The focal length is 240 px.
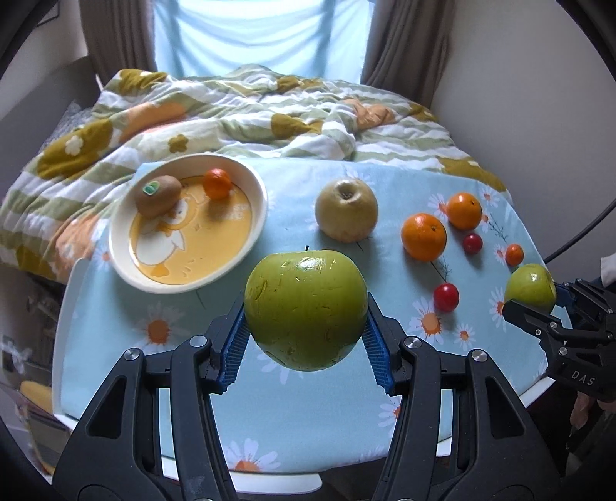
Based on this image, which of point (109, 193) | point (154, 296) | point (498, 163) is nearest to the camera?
point (154, 296)

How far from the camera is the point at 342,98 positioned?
2.845 feet

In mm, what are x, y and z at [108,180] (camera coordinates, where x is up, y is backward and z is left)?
(166, -520, 600)

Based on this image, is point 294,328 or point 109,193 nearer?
point 294,328

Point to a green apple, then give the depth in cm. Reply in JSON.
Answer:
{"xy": [306, 308], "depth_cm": 7.7}

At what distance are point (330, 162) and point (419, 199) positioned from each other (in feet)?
0.496

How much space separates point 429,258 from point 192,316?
0.262 meters

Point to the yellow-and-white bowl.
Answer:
(246, 235)

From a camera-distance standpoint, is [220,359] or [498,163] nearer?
[220,359]

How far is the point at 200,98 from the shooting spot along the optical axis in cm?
70.9

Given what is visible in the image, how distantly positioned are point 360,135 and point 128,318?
83.0 cm

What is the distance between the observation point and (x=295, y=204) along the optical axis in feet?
0.979

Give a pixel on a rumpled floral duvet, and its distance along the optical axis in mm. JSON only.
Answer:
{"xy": [250, 112], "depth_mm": 709}

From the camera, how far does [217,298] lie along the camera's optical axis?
218 mm

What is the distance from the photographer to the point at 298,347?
3.03 inches

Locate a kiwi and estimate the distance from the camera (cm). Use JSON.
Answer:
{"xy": [158, 195], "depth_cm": 23.9}

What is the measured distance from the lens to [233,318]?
88 millimetres

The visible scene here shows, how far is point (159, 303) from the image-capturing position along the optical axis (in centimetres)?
20.4

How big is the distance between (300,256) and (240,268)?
0.166 metres

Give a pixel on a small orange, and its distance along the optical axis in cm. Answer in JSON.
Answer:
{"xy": [218, 184], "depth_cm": 26.1}

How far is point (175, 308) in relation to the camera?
205 mm

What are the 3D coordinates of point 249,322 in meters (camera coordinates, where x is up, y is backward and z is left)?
(-0.034, -0.087, 0.022)
